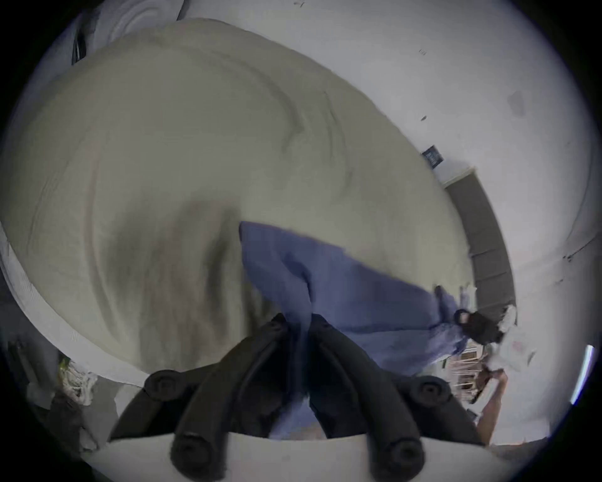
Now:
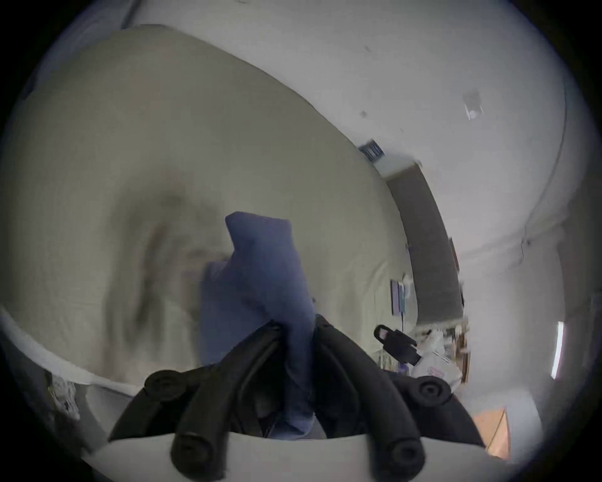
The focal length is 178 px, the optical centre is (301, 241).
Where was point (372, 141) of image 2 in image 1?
[434, 147]
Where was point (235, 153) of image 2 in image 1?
[347, 129]
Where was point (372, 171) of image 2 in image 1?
[433, 176]
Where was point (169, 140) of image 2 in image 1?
[287, 99]
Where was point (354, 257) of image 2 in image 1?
[440, 252]
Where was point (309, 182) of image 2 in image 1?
[403, 173]
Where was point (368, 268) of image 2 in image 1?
[448, 266]
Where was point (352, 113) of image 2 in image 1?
[415, 117]
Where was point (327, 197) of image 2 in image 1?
[416, 190]
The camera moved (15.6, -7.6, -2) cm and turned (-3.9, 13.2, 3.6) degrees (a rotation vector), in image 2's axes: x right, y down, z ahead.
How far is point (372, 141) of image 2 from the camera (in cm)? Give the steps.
Same point in image 1: (434, 147)
Lens distortion: too large to triangulate
Estimated depth ≈ 106.8 cm
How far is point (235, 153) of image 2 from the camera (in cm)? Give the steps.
Same point in image 1: (347, 129)
Lens distortion: too large to triangulate
Estimated depth ≈ 34.9 cm
